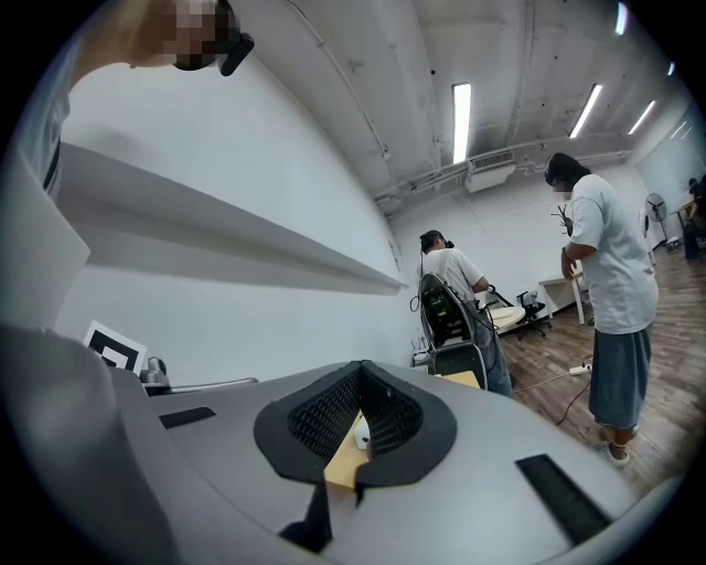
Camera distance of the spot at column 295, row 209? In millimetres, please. 598 millimetres
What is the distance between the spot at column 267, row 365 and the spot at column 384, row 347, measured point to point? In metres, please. 1.167 metres
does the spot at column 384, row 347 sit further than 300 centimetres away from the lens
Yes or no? no
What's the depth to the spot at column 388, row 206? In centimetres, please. 309.9 centimetres
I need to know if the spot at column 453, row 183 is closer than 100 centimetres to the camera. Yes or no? no
